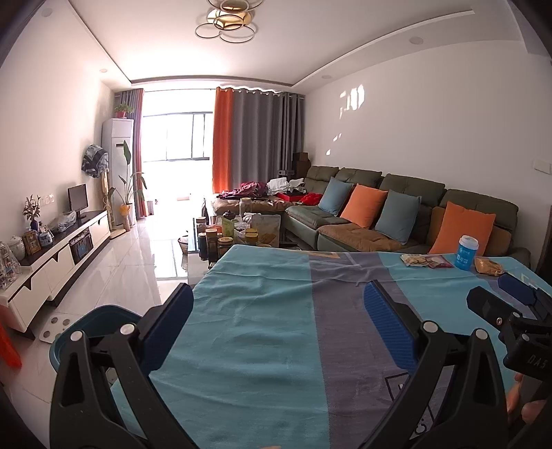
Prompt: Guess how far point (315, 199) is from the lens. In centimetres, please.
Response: Around 265.3 cm

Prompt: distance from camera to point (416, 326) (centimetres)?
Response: Around 6.4 cm

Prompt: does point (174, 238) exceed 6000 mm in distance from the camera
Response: No

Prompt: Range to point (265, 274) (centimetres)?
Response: Around 37.6 cm

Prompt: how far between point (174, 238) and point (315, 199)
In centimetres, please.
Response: Around 185.1 cm

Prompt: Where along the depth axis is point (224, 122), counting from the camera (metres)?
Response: Around 3.346 m

